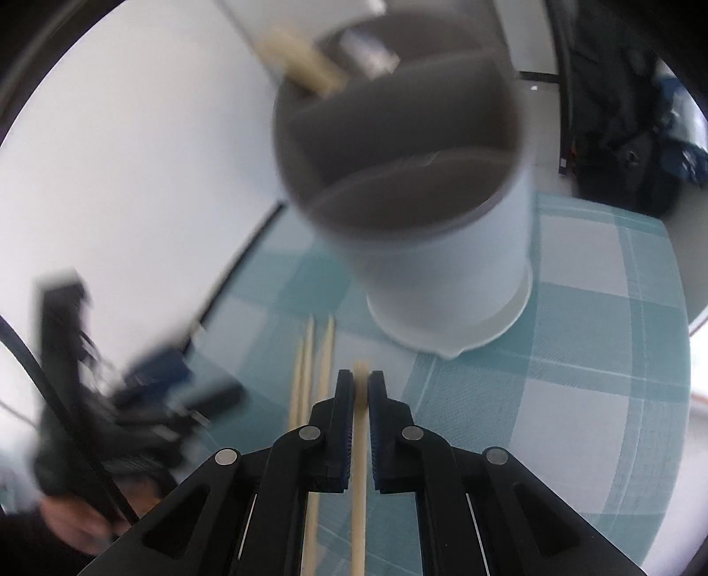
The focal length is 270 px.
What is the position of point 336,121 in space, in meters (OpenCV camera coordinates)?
(-0.012, -0.088, 0.107)

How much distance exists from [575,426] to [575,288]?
3.67 inches

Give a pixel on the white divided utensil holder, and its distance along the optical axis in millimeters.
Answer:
(446, 248), 86 millimeters

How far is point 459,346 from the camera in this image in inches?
5.77

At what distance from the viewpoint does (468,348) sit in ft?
0.481

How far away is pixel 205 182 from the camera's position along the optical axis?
32.54 inches

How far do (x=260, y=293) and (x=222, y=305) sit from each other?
5.8cm

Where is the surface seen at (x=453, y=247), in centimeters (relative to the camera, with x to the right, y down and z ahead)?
(3.0, -2.0, 8.5)

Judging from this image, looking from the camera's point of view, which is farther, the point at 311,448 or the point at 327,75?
the point at 327,75

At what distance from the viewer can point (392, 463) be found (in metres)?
0.069

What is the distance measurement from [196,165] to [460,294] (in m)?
1.067

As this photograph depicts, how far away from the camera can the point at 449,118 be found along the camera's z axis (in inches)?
3.88

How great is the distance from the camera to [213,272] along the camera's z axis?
0.973 m

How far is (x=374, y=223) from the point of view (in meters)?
0.101

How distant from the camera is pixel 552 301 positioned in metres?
0.151

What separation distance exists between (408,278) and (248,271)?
24.3 centimetres

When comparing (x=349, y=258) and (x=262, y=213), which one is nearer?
(x=349, y=258)

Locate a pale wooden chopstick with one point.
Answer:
[359,465]

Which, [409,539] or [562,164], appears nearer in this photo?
[409,539]
